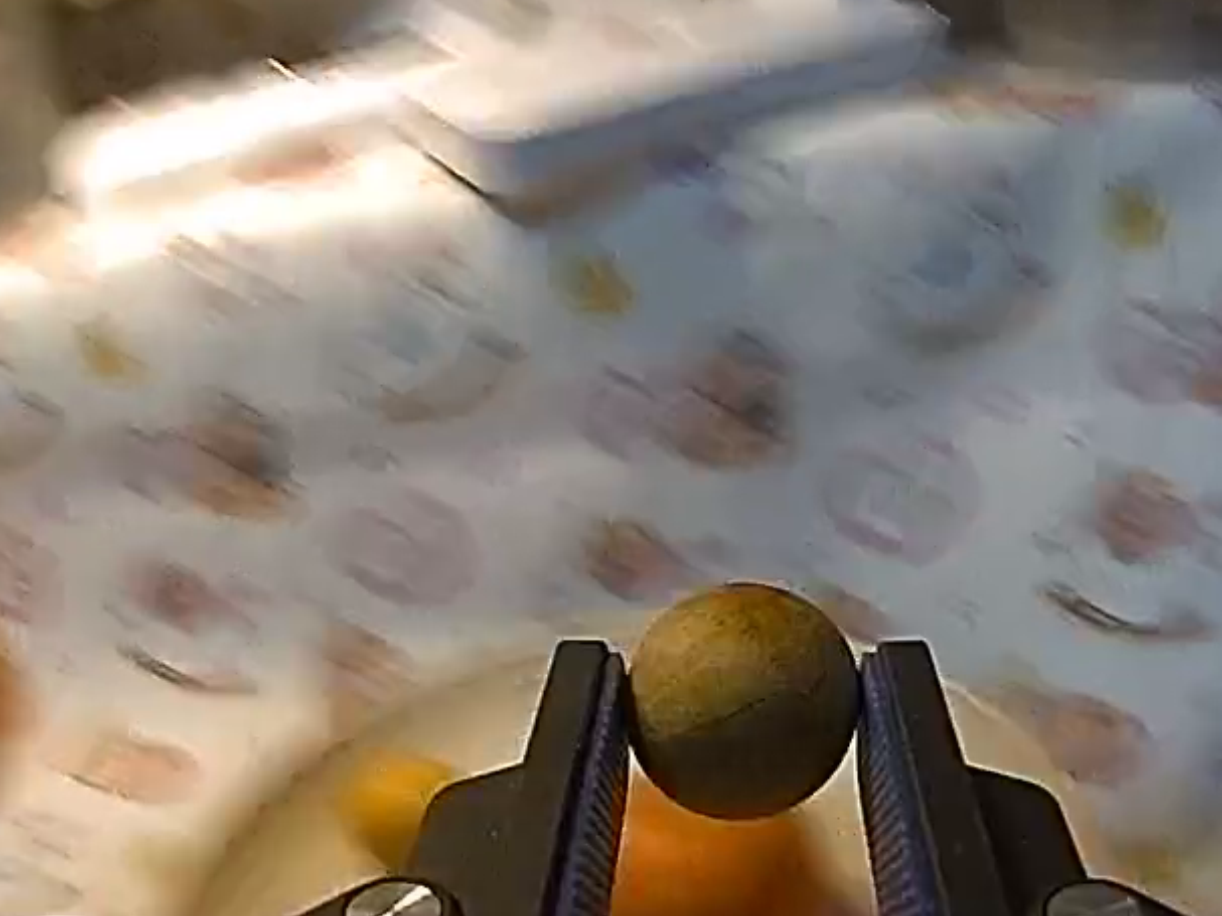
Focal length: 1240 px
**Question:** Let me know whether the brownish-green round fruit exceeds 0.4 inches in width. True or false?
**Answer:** true

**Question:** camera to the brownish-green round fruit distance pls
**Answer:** around 4.4 inches

